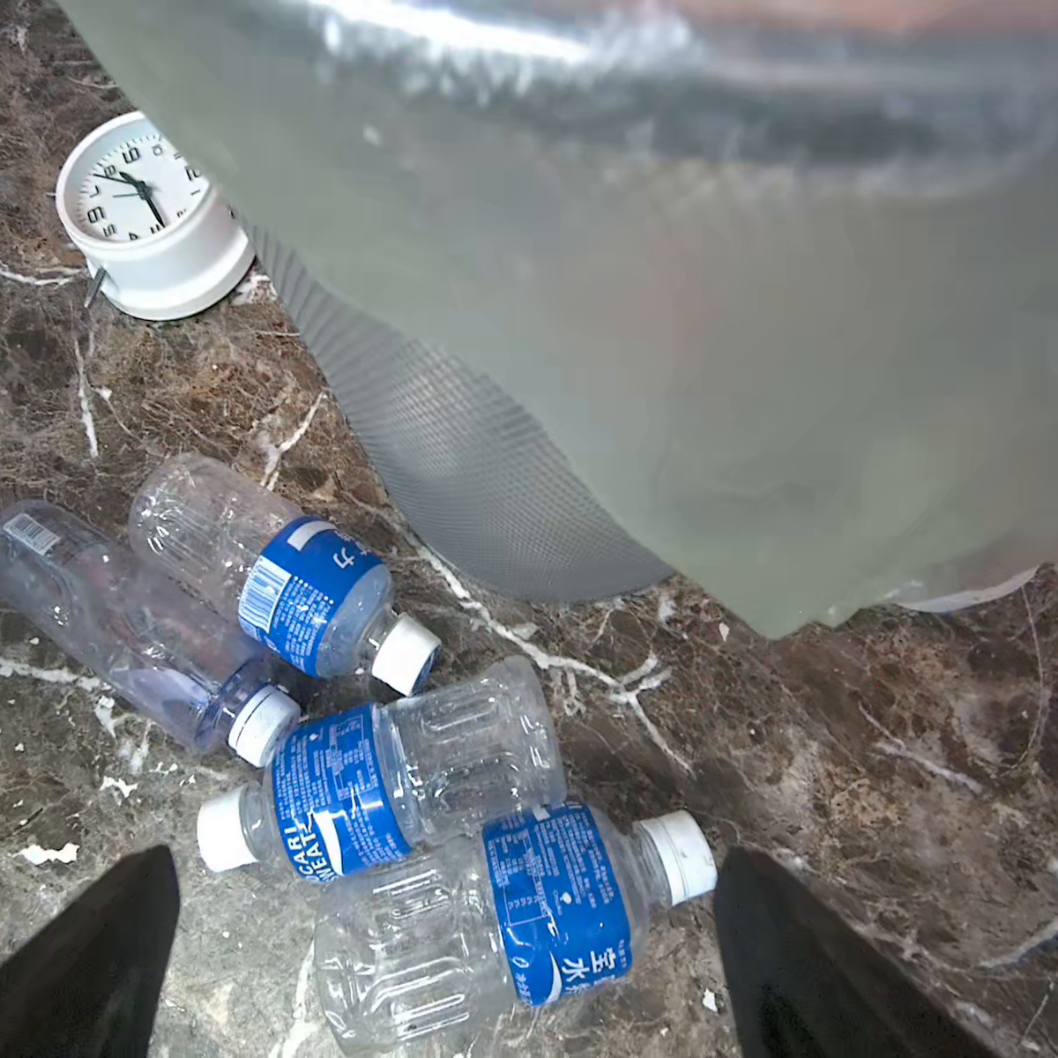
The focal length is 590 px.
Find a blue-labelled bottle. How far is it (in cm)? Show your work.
Pixel: (268, 563)
Edge pixels: (148, 479), (427, 675)
Span in pixels = sqrt((427 - 148)^2 + (675 - 479)^2) = 341 px
Real span: about 16.2 cm
Distance from the camera = focal length * real span / span in pixels = 590 * 16.2 / 341 = 28.0 cm
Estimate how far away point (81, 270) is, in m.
0.411
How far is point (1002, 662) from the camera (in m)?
0.296
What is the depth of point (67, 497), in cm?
36.1
